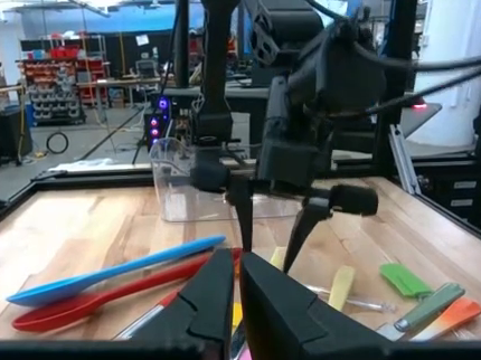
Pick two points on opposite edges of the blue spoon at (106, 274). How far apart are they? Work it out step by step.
Real span ≈ 24.9 cm
Edges: (15, 303), (225, 237)
Apparent span = √((225 - 15)² + (303 - 237)²) = 220 px
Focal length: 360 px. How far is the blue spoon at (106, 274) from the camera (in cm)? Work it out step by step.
Depth = focal length × real span / apparent span = 360 × 24.9 / 220 = 40.7 cm
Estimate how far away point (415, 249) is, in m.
0.46
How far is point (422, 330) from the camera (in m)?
0.34
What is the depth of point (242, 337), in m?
0.34
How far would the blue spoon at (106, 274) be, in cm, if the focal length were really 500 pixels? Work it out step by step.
Depth = focal length × real span / apparent span = 500 × 24.9 / 220 = 56.6 cm
